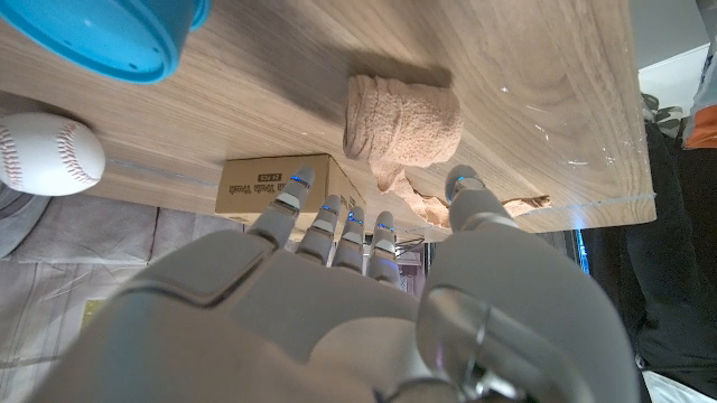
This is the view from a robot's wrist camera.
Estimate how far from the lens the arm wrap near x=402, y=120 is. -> Estimated at 156 mm.
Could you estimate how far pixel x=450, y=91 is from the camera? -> Approximately 175 mm.
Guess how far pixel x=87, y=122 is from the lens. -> Depth: 248 mm.
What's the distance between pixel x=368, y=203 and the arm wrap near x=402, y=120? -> 310 mm
